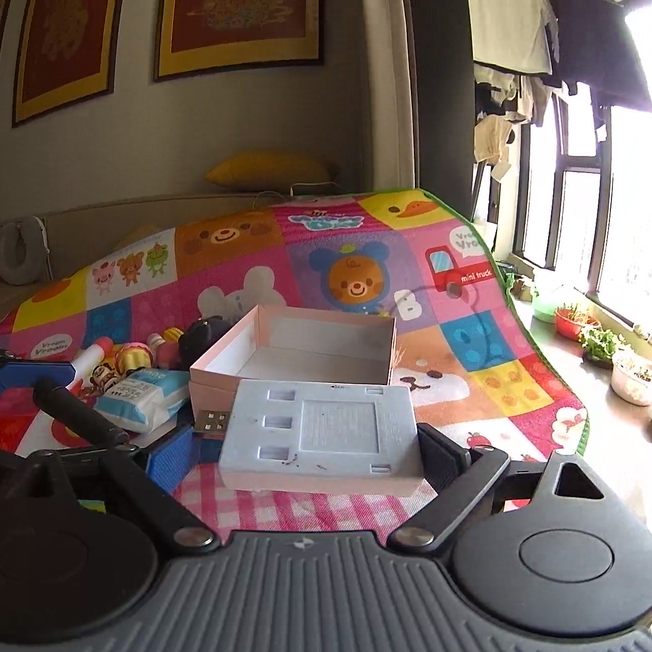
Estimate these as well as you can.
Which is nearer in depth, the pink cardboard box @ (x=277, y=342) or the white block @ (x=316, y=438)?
The white block
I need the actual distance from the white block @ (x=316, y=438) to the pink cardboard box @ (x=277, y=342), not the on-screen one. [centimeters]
42.1 cm
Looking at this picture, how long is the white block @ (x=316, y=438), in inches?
2.6 in
